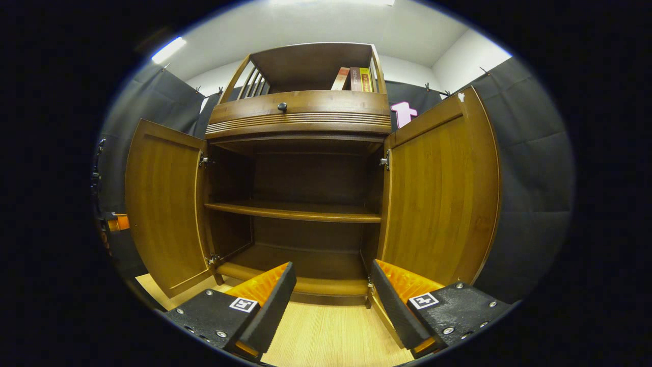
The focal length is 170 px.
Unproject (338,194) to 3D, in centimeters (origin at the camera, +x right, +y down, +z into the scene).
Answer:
(5.5, 4.0, 80.4)

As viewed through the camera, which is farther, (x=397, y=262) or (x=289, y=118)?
(x=289, y=118)

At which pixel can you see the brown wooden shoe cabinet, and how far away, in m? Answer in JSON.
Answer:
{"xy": [300, 114], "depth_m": 0.409}

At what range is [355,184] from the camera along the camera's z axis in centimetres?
79.8

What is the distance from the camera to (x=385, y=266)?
0.417 feet

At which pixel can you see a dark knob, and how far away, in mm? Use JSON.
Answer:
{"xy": [281, 107], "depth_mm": 395}

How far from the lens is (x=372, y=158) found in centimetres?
62.5

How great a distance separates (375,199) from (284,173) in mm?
490

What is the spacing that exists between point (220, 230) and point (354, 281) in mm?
568

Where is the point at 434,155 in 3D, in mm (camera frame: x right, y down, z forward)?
(167, -57, 211)

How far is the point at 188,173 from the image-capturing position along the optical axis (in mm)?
393

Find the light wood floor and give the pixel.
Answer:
[331,331]

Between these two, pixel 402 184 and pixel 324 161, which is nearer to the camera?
pixel 402 184

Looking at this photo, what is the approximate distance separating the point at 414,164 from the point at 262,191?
75.2 centimetres

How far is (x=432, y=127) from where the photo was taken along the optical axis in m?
0.201

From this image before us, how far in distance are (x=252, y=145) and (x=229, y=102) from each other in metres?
0.213

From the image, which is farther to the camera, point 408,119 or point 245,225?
point 408,119

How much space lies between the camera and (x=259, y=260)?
2.021 feet

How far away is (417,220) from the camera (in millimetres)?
258

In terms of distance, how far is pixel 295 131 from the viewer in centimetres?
41.4
